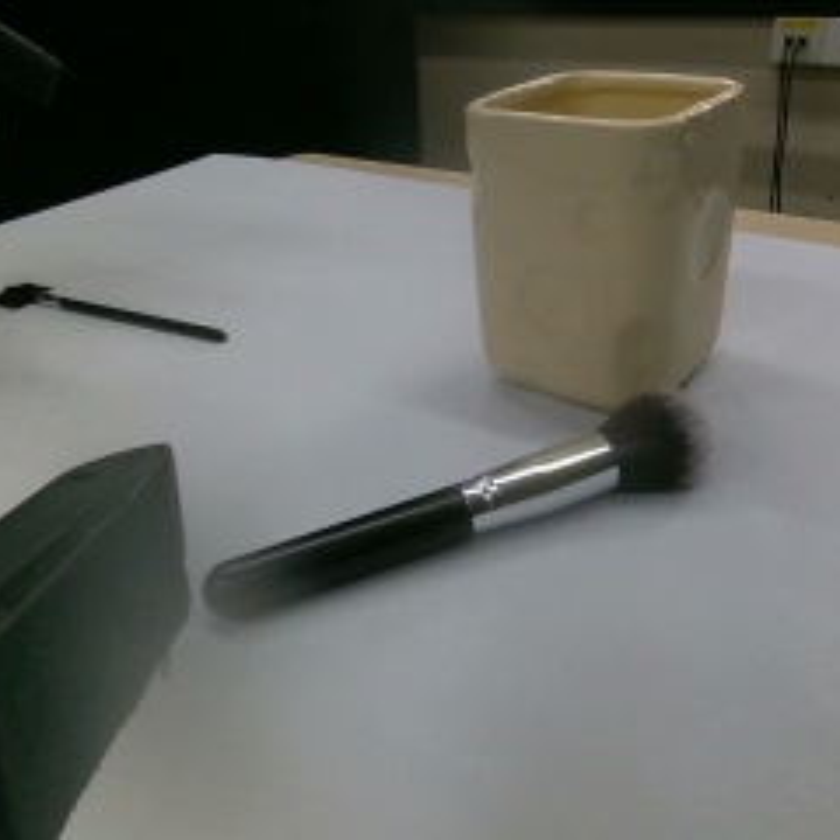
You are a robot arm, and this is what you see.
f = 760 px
Is the cream square cup too wide for the fingers, given they open to 5.2 inches?
No
From the cream square cup seen at (603, 148) to the black-handled makeup brush seen at (638, 456): what is the 3D move in camera-relative left/right, up/down and forward/back? (in inches)
0.5 inches to the right, 3.8 inches down, 0.3 inches forward
